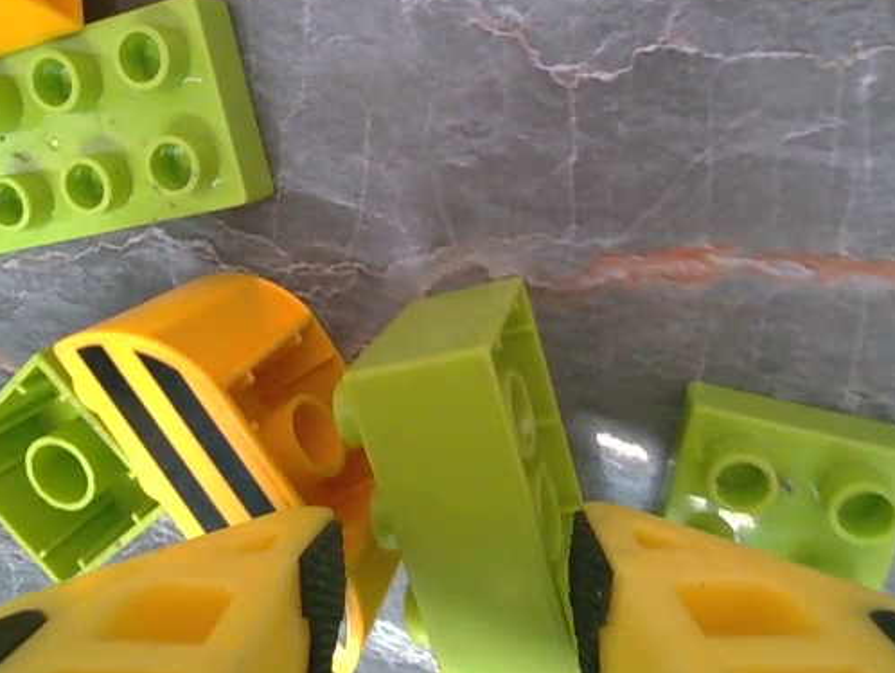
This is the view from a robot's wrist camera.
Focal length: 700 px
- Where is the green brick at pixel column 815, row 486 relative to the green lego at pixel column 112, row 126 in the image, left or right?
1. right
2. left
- 1
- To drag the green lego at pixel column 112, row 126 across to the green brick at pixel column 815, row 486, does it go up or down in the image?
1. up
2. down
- 2
